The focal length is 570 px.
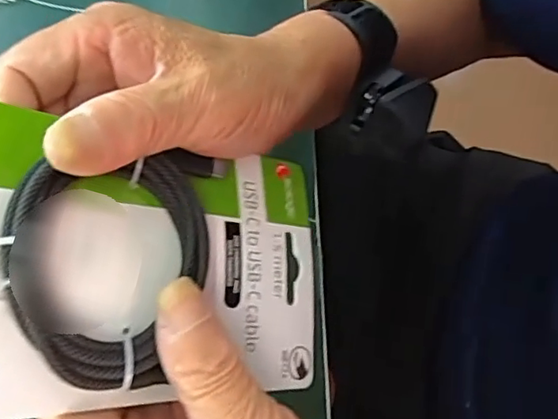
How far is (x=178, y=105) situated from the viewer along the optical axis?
0.192 metres

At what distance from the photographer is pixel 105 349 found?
186 millimetres

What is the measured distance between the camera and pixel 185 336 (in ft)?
0.624

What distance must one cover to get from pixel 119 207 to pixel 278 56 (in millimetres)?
96

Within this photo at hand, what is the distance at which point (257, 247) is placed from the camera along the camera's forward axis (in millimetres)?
246

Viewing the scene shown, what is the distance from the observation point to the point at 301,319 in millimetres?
261

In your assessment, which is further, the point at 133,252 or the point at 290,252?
the point at 290,252

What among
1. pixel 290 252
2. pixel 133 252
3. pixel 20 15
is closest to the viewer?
pixel 133 252

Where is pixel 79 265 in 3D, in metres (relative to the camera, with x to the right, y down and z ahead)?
(-0.068, 0.018, 0.190)

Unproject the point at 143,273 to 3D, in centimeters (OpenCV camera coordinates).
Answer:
(-5.0, 2.3, 20.8)

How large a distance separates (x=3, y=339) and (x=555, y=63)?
0.355 meters

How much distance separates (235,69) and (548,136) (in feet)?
1.915

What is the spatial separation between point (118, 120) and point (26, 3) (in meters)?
0.264

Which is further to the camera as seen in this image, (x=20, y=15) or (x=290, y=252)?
(x=20, y=15)

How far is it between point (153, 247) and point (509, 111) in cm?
58.1

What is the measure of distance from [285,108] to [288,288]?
79 millimetres

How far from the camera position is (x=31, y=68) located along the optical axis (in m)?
0.190

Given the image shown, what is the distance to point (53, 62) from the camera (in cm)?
19.3

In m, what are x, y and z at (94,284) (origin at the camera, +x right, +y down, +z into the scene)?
(-0.063, 0.025, 0.193)

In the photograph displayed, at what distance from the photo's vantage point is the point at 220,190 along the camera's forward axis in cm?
23.8

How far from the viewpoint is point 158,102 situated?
18.9 centimetres

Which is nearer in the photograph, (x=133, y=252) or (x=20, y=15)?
(x=133, y=252)

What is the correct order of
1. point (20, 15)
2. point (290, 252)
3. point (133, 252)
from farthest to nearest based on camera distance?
point (20, 15) → point (290, 252) → point (133, 252)
